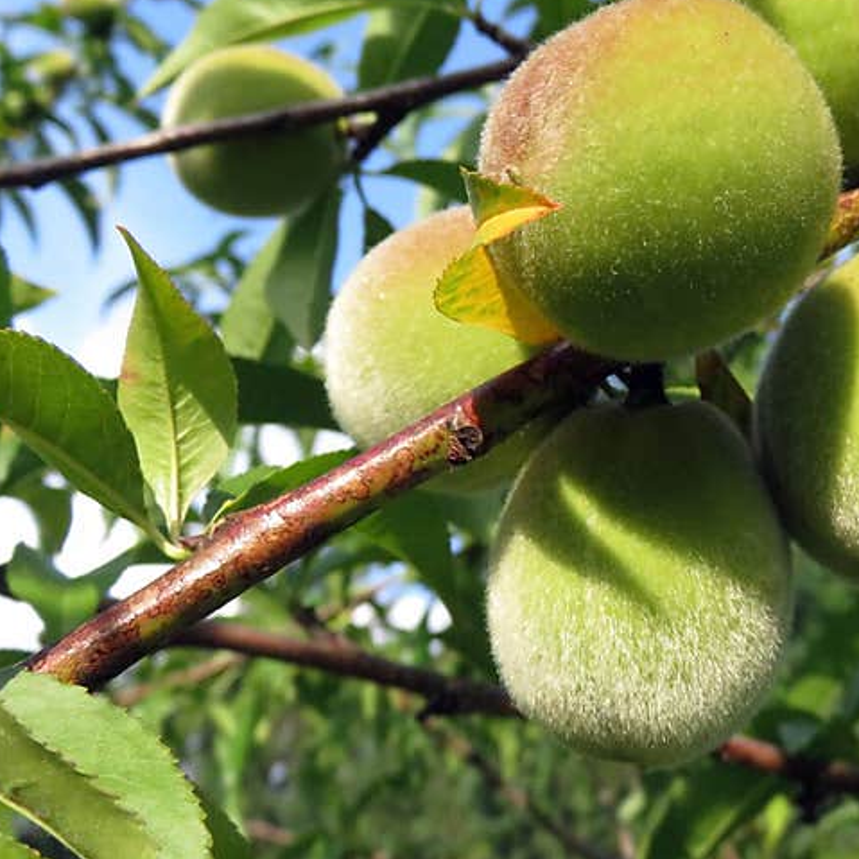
please estimate depth for the reddish brown branch at (316, 511) Answer: About 25.3 centimeters from the camera.
Can you tell if the green peach at (662, 174) is more than 20 centimeters away from the camera? Answer: Yes.
what is distance of the fuzzy green peach at (641, 585) to the camera Answer: Roughly 26.8 centimeters from the viewpoint.
What's the range from the camera to the spot at pixel (777, 420)? Answer: It's about 28.1 centimeters away.
Guess how far the spot at pixel (569, 67) is from the lens. Answer: Depth: 25.3 centimeters.
distance the spot at pixel (772, 183) and the fuzzy green peach at (641, 585) Answer: Close to 5.5 centimeters.
How far does the camera sit from the spot at pixel (772, 183)? Answer: It's about 24.9 centimeters away.
What's the z-distance of the spot at pixel (789, 397) from the camera? Answer: Maybe 27.9 centimeters.
